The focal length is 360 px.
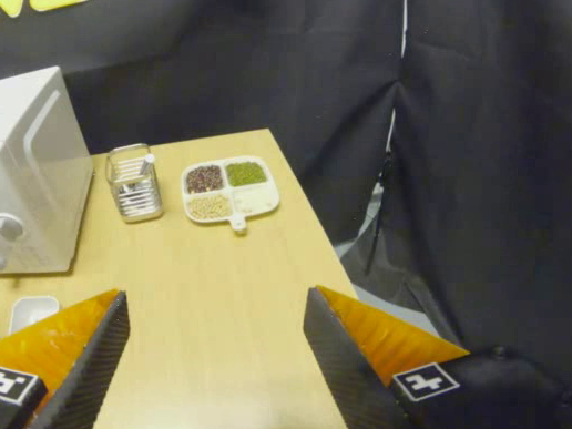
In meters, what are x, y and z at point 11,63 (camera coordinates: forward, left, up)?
(0.568, 0.631, 0.386)

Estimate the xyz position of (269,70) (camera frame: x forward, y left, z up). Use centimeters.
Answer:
(79.0, 2.7, 39.1)

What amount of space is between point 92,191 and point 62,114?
0.185 meters

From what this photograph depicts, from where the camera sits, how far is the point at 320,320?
0.133 metres

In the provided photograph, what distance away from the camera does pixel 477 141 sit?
74.3 cm

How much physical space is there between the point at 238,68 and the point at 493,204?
0.730 meters

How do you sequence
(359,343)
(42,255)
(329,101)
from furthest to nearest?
1. (329,101)
2. (42,255)
3. (359,343)

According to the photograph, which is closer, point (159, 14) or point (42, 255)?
point (42, 255)

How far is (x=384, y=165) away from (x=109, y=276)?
954mm

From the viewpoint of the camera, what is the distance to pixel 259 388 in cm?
35.7

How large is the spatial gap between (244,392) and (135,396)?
12.2 cm

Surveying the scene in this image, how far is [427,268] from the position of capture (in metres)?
1.122

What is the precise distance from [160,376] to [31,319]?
0.628 feet

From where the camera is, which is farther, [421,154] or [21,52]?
[421,154]

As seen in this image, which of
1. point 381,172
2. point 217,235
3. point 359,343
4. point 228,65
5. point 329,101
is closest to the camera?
point 359,343

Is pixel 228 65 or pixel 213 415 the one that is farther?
pixel 228 65

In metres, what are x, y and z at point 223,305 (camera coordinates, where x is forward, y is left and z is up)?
(0.444, 0.076, -0.136)

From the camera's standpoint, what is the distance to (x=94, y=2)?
0.547m

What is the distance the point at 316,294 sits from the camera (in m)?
0.144

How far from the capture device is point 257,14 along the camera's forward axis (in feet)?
2.241

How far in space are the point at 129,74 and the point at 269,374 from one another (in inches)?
28.88

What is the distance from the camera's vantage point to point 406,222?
1171 millimetres

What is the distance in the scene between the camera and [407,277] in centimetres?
125.9
